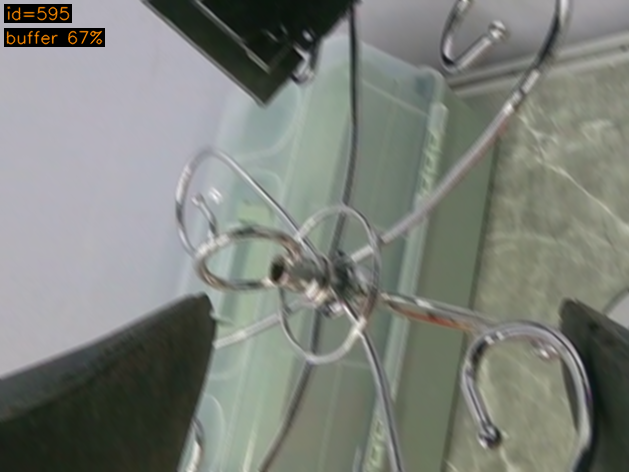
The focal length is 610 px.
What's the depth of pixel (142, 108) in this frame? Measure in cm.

59.7

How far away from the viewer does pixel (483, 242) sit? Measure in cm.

58.1

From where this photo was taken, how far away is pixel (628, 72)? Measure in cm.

49.5

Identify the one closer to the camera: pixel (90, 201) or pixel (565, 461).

pixel (565, 461)

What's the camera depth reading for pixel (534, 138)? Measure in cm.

56.2

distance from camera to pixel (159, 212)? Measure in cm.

60.7

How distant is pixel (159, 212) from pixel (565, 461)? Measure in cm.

42.6

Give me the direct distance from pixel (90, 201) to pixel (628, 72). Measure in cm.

48.9

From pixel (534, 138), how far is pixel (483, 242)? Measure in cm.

11.2

